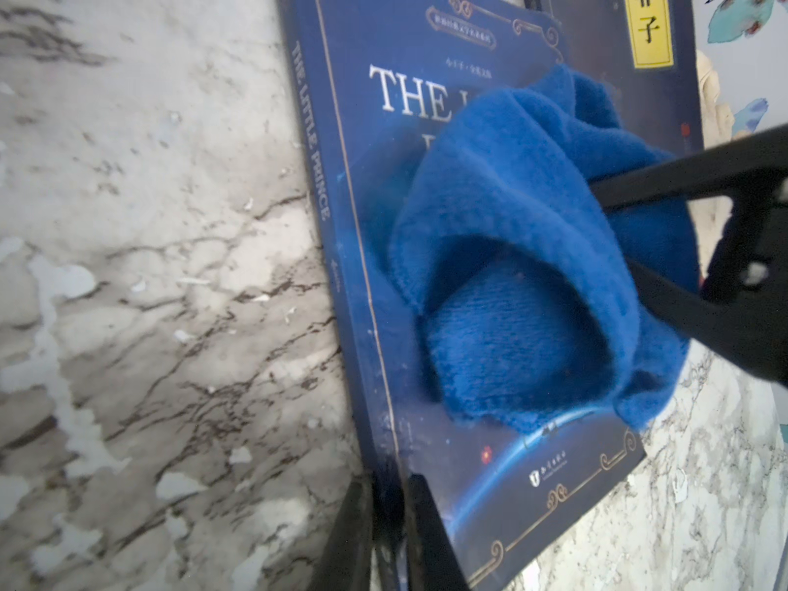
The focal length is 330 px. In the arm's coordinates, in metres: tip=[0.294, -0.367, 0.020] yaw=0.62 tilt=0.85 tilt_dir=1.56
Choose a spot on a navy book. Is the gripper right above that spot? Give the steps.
Navy book: at (391, 62)
Where the gripper would land: (379, 485)
Offset right in the image ≈ -0.002 m
Offset up in the image ≈ 0.123 m
Image right, in the arm's axes = (cos(yaw), sin(yaw)) = (cos(0.62), sin(0.62)) = (0.814, 0.581)
Image up, in the arm's axes = (-sin(yaw), cos(yaw)) = (-0.581, 0.814)
Move = offset right × image right + offset up × image up = -0.002 × (0.814, 0.581) + 0.123 × (-0.581, 0.814) = (-0.073, 0.099) m
Target = tip + move = (0.294, -0.367) + (-0.073, 0.099) = (0.221, -0.268) m
Distance to move = √((-0.073)² + 0.099²) = 0.123 m
Lined up (within 0.02 m)? 0.123 ≥ 0.02, so no
